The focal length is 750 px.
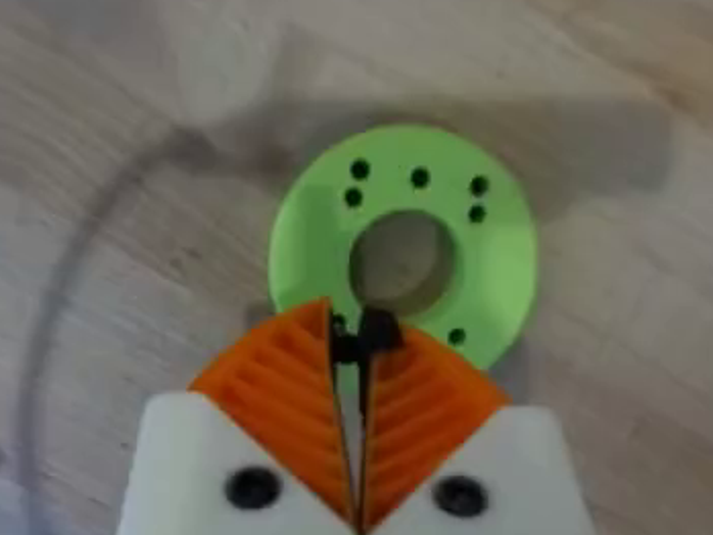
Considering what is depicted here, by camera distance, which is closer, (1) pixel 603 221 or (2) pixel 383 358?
(2) pixel 383 358

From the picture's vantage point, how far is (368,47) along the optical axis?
0.807 feet

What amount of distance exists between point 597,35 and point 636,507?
0.173 m

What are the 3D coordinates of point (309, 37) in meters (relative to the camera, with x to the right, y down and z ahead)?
(-0.015, -0.074, 0.243)

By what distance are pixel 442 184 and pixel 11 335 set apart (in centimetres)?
15.3

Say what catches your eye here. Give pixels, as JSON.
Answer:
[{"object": "screw", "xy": [368, 335]}, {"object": "green ring disc", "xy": [495, 244]}]

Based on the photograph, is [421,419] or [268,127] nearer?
[421,419]

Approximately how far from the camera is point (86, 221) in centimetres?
24.7

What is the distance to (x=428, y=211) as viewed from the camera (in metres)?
0.237

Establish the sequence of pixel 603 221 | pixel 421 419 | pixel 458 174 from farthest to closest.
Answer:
1. pixel 603 221
2. pixel 458 174
3. pixel 421 419

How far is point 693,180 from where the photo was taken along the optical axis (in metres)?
0.264

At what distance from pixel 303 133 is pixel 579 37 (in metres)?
0.097

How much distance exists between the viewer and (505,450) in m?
0.151

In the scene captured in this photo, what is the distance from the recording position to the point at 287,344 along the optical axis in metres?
0.177

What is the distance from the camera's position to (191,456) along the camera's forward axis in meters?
0.142

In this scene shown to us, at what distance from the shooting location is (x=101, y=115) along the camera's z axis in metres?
0.241

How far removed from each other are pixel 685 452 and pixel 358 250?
0.481ft

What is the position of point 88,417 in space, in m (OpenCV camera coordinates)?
(-0.093, 0.053, 0.257)
